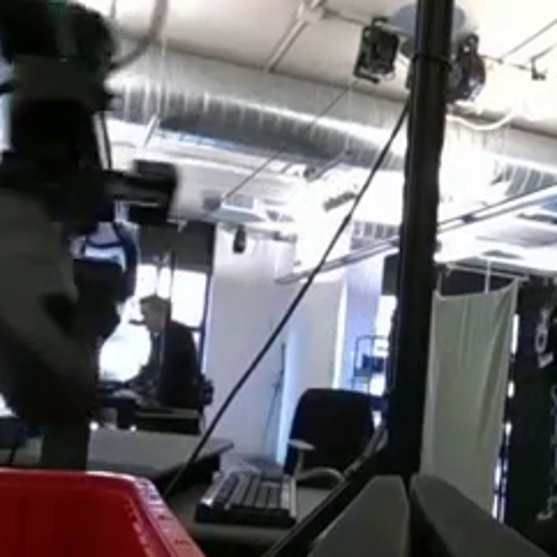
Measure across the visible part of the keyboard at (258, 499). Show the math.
Actual span ≈ 15.0 cm
Opposite edges: (208, 496), (295, 502)
Apparent span = sqrt((295 - 208)^2 + (502 - 496)^2) = 87 px
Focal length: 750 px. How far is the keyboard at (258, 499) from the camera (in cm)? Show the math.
Distance from the camera = focal length * actual span / apparent span = 750 * 15.0 / 87 = 129.3 cm
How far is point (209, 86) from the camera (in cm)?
441.0
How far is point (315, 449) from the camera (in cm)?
526.3
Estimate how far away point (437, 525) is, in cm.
8.7
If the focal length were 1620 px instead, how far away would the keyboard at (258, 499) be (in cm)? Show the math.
Distance from the camera = focal length * actual span / apparent span = 1620 * 15.0 / 87 = 279.3 cm
